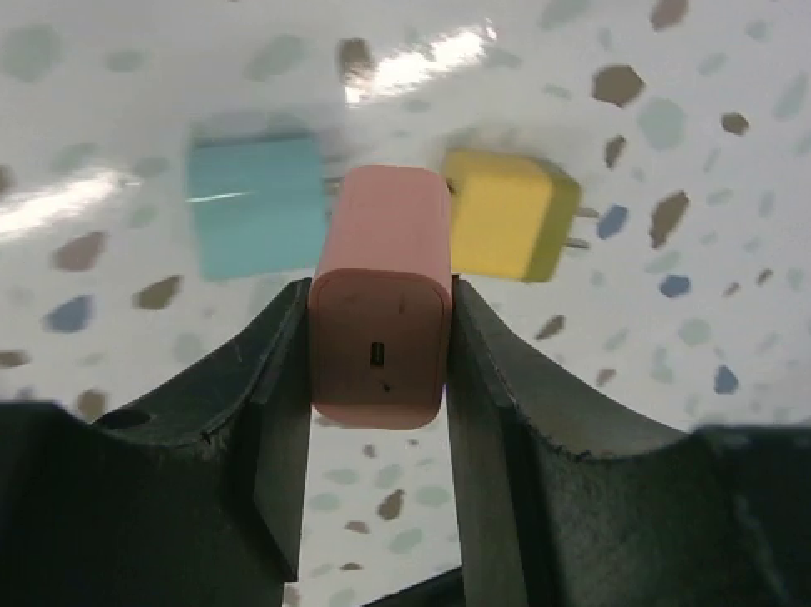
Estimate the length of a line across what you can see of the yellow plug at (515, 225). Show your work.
Physical size: about 4.4 cm
Edges: (515, 155), (515, 279)
Size in pixels = 279 - 155 = 124 px
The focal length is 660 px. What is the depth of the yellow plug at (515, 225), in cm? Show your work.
Distance = focal length * physical size / size in pixels = 660 * 4.4 / 124 = 23.4 cm
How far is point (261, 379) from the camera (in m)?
0.09
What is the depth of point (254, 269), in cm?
21.5
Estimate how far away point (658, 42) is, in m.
0.24
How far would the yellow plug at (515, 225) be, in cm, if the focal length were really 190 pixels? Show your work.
Distance = focal length * physical size / size in pixels = 190 * 4.4 / 124 = 6.7 cm
